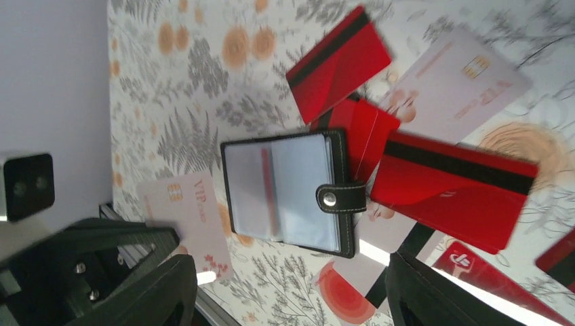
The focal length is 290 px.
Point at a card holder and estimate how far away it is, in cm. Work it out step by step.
Position in the image: (294, 202)
Edges: (289, 135), (301, 246)
Apparent size = sqrt((301 - 289)^2 + (246 - 135)^2) = 112 px
Real size ≈ 10.0 cm
Distance = focal length * real size / apparent size = 290 * 10.0 / 112 = 25.9 cm
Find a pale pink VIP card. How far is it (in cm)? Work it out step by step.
Position in the image: (460, 84)
Edges: (418, 60), (484, 122)
Apparent size = sqrt((484 - 418)^2 + (122 - 60)^2) = 91 px
Real size ≈ 5.6 cm
Distance = focal length * real size / apparent size = 290 * 5.6 / 91 = 17.8 cm
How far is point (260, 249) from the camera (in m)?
0.32
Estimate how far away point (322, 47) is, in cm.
23.4
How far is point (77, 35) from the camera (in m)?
0.52
